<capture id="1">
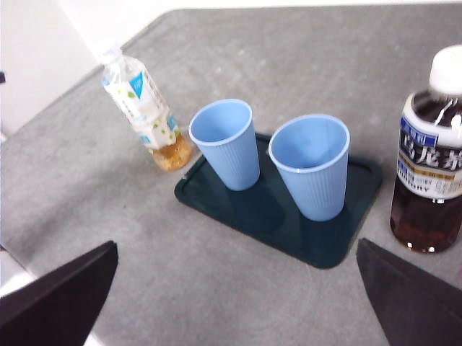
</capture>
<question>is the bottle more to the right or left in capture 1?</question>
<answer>left</answer>
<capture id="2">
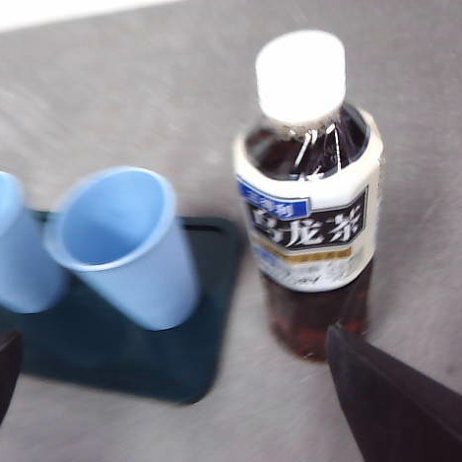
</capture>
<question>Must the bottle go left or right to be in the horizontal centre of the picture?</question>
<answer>left</answer>
